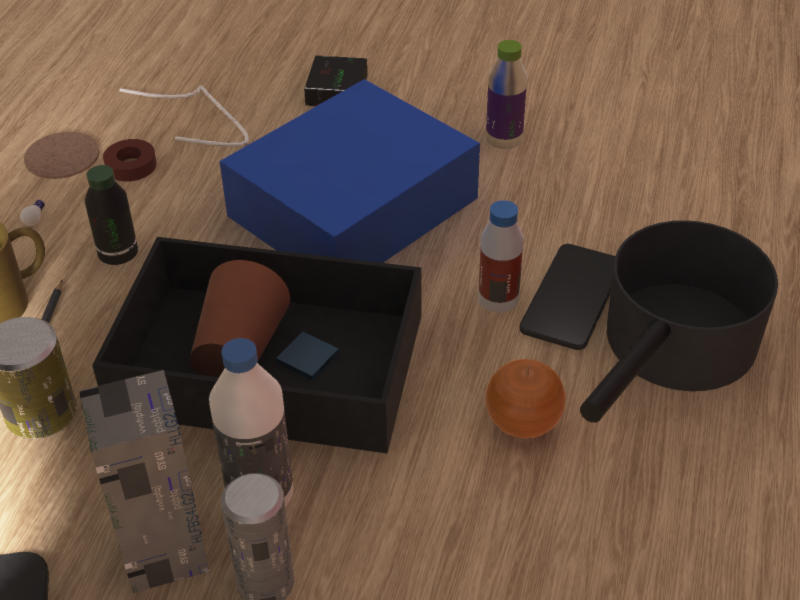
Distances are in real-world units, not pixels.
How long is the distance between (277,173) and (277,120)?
0.246 meters

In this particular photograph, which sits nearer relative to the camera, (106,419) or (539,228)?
(106,419)

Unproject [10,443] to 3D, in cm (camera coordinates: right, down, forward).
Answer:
(-39.8, 14.7, 123.6)

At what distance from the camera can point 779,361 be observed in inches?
51.42

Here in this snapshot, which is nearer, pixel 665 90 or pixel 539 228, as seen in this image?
pixel 539 228

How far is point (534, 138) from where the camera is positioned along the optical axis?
5.259 ft

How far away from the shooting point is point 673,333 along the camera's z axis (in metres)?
1.223

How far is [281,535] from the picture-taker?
3.398 ft

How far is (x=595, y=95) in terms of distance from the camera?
1673 millimetres

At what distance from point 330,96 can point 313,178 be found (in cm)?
27.7

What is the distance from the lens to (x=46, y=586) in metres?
1.103

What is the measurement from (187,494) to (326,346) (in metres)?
0.319

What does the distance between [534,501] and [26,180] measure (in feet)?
2.612

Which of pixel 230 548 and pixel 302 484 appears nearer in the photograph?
pixel 230 548

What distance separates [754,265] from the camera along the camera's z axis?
1310mm

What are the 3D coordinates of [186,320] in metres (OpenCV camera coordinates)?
(-0.240, 0.023, 1.358)

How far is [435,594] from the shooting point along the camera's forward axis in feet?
3.614
